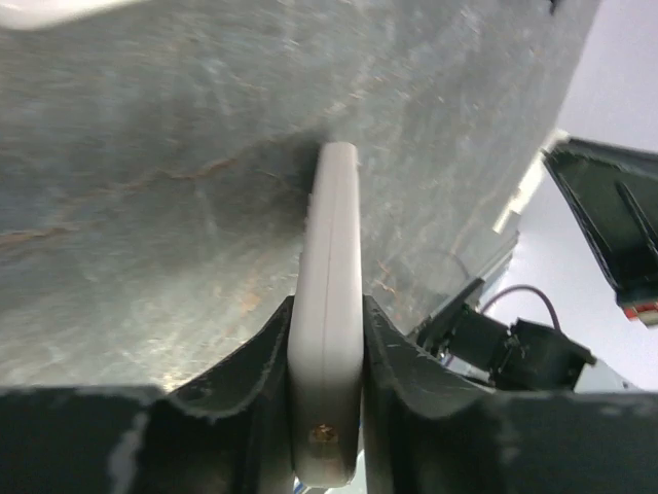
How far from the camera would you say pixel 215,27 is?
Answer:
Roughly 13.3 centimetres
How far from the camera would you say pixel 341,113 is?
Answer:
Roughly 20.2 centimetres
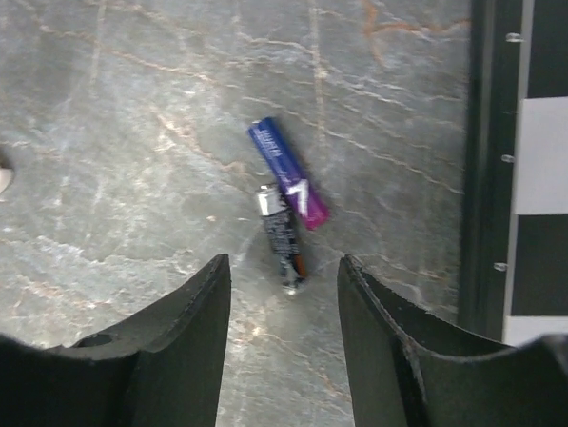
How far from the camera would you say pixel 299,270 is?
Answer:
Roughly 16.2 centimetres
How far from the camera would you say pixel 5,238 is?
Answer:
Roughly 17.7 centimetres
